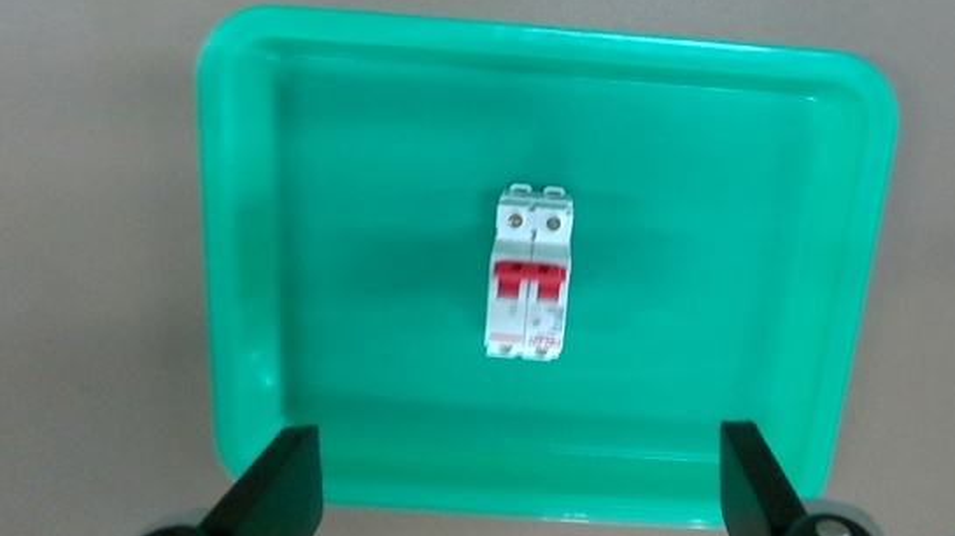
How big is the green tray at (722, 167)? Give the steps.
Actual size ≈ 33.4 cm
Edges: (206, 245), (861, 299)
Size in pixels = √((861 - 206)² + (299 - 245)²) = 657 px
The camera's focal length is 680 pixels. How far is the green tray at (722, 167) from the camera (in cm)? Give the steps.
Distance from the camera = focal length × actual size / size in pixels = 680 × 33.4 / 657 = 34.6 cm
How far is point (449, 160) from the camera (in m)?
0.351
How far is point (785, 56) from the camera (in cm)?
31.7
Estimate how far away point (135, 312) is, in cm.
36.9
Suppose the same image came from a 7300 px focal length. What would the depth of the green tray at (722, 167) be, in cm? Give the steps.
Distance from the camera = focal length × actual size / size in pixels = 7300 × 33.4 / 657 = 371.1 cm
